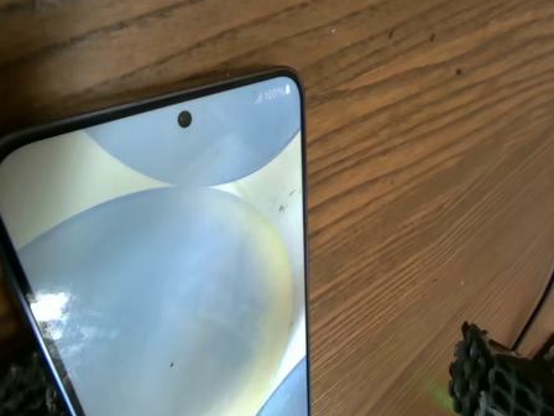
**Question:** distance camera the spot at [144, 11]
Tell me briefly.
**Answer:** 82 mm or so.

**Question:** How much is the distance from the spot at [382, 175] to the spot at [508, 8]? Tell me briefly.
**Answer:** Close to 92 mm.

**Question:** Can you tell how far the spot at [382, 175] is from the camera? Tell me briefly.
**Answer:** About 151 mm from the camera.

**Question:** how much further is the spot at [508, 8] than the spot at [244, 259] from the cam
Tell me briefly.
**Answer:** 57 mm farther.

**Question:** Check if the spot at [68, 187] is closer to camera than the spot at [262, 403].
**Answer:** yes

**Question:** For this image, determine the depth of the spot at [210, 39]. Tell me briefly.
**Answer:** Roughly 93 mm.

